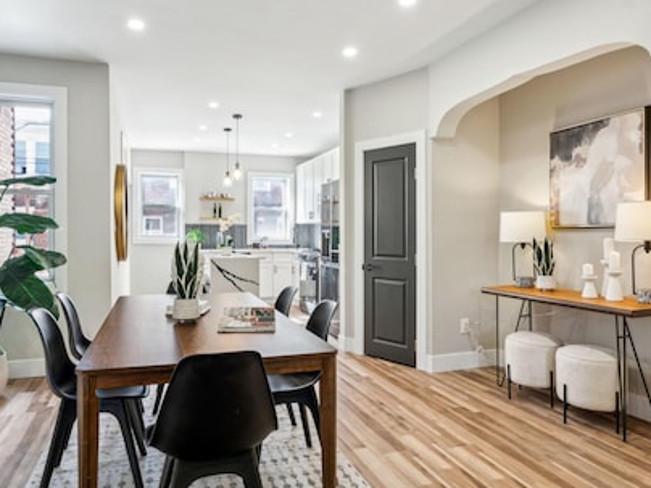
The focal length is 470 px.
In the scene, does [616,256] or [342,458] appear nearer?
[342,458]

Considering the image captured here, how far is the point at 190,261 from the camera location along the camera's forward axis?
7.86 ft

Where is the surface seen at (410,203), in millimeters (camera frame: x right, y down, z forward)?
(782, -381, 4439)

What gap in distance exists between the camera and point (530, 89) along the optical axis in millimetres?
4140

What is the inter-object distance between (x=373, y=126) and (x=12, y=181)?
10.5 ft

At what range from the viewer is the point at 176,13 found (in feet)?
10.1

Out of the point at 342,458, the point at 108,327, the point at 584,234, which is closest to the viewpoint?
the point at 108,327

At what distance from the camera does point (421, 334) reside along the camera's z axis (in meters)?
4.36

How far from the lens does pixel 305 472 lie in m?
2.49

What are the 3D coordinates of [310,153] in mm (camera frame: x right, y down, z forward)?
(-295, -1682, 8693)

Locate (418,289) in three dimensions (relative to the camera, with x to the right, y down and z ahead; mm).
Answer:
(834, 404, 4352)

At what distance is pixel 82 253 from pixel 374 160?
285cm

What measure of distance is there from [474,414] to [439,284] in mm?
1266

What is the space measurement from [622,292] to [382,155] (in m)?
2.32

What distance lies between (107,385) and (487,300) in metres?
3.65

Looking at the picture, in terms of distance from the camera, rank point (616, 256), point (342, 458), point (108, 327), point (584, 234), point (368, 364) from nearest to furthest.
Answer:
1. point (108, 327)
2. point (342, 458)
3. point (616, 256)
4. point (584, 234)
5. point (368, 364)

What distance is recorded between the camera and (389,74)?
4449 millimetres

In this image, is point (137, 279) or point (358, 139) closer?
point (358, 139)

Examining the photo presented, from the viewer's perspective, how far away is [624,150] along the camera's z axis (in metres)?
3.37

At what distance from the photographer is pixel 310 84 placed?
185 inches

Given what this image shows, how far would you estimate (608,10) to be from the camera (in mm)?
2671

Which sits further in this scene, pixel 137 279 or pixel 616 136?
pixel 137 279

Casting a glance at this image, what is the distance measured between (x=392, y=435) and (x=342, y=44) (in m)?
2.85
